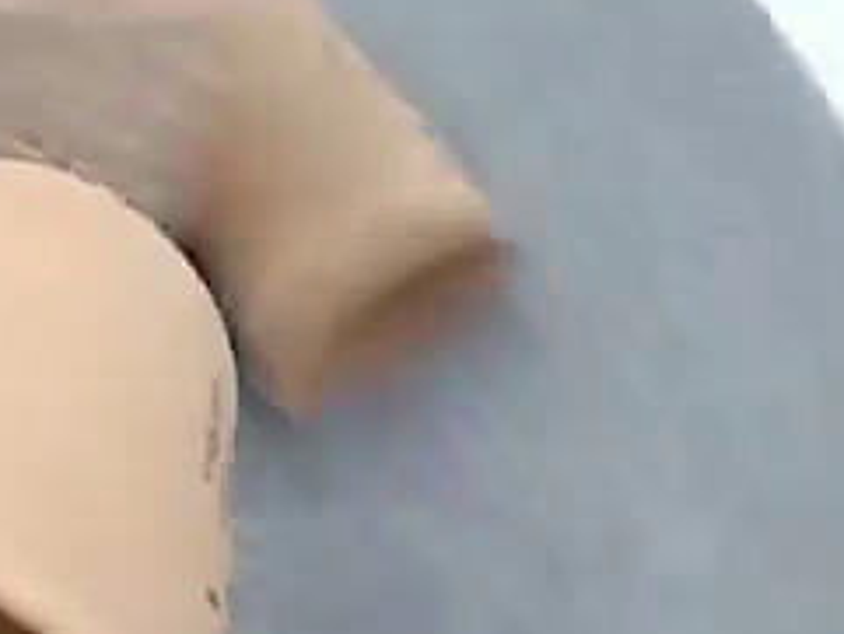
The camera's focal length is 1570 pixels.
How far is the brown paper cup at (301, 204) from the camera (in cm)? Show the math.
Real size ≈ 8.2 cm
Endpoints: (221, 103), (418, 349)
Apparent size = √((418 - 221)² + (349 - 103)²) = 315 px
Distance from the camera = focal length · real size / apparent size = 1570 · 8.2 / 315 = 40.9 cm
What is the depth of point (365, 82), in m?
0.42
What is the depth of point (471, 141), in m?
0.45
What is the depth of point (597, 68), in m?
0.47
